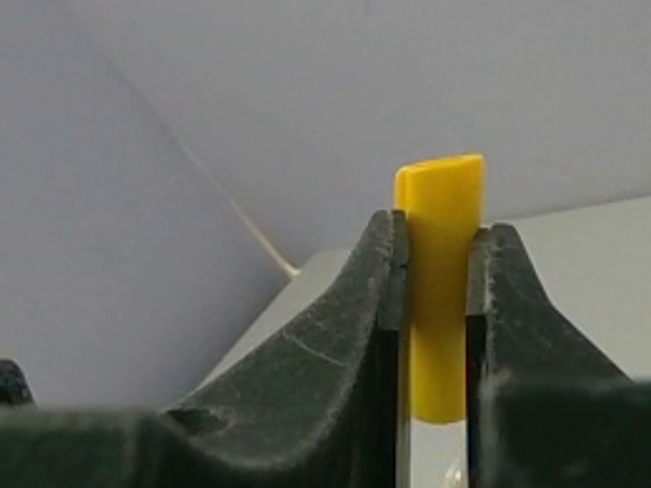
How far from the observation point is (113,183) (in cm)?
95.5

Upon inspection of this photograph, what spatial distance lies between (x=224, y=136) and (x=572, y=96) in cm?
38.3

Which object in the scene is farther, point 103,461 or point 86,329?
point 86,329

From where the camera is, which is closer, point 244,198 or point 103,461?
point 103,461

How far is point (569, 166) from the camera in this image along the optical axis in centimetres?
71.0

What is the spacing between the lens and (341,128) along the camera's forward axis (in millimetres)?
833

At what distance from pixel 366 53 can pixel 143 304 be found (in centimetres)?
34.9

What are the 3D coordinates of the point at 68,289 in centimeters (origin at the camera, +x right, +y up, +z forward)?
(-22.0, -3.6, 92.1)

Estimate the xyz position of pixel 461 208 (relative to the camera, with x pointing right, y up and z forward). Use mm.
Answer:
(19, 5, 138)

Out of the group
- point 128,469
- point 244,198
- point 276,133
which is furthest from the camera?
point 244,198

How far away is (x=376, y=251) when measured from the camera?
4.94 inches

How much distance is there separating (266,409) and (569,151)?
647 millimetres

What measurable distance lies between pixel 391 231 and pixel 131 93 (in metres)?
0.871

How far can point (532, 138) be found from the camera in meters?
0.714

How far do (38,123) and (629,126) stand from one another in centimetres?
53.2

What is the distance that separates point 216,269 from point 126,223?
0.102m

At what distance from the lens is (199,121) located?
3.118 ft

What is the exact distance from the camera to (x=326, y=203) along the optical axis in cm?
92.3

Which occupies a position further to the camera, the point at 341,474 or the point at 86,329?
the point at 86,329

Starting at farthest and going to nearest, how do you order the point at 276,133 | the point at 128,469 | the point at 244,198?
the point at 244,198 → the point at 276,133 → the point at 128,469

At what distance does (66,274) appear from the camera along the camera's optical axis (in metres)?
0.921

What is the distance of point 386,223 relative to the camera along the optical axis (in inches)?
5.48

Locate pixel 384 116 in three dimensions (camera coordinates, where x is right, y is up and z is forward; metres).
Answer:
(0.047, 0.103, 0.791)
